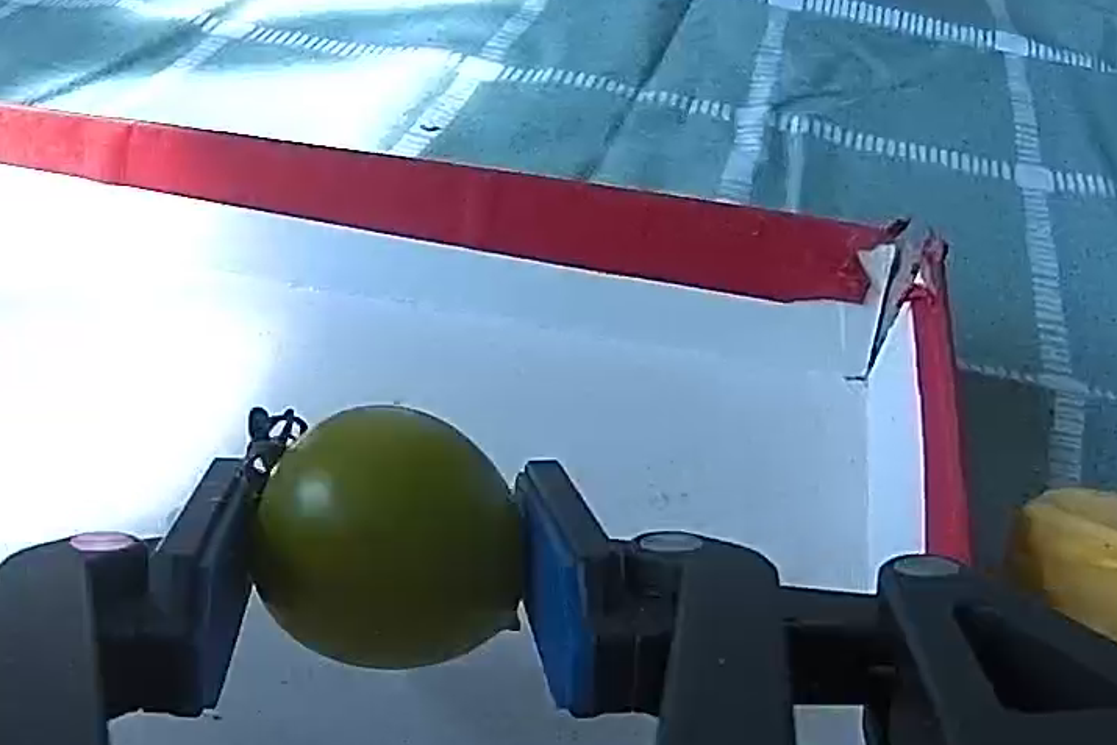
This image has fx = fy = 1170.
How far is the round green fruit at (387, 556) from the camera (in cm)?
12.9
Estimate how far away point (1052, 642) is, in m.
0.072
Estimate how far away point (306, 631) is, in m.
0.122
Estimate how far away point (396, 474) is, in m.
0.122
